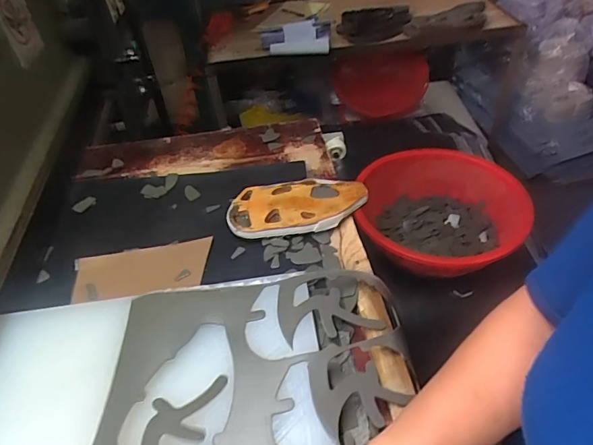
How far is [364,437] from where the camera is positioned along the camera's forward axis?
44.4cm

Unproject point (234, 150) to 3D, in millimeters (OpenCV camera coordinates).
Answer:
(-118, -137, 822)

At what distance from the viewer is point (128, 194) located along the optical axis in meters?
0.733

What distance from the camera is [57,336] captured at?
512 millimetres

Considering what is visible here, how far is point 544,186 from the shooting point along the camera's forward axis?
172.5 centimetres

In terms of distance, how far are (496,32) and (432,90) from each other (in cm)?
71.2

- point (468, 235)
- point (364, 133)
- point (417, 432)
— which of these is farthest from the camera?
point (364, 133)

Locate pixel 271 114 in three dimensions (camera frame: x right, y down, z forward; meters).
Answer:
(-0.108, -0.470, 1.904)

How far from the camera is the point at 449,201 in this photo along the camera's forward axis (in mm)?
1134

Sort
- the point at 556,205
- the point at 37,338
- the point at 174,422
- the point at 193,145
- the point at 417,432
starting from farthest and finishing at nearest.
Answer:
the point at 556,205 > the point at 193,145 > the point at 37,338 > the point at 174,422 > the point at 417,432

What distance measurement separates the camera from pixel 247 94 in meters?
1.740

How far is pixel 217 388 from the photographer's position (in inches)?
17.82

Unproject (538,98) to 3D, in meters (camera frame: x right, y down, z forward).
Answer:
(0.964, -0.493, 1.737)

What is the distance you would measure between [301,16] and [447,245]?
1103 millimetres

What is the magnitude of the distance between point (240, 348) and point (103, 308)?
0.598ft

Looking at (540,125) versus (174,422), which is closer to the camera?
(174,422)

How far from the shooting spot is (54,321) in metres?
0.522

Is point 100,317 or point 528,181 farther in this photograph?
point 528,181

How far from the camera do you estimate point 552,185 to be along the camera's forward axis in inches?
67.57

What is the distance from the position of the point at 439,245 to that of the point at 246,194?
1.726 ft

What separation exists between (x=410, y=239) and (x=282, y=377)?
654 millimetres

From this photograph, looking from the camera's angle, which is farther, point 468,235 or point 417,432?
point 468,235

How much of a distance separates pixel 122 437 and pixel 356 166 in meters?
0.969
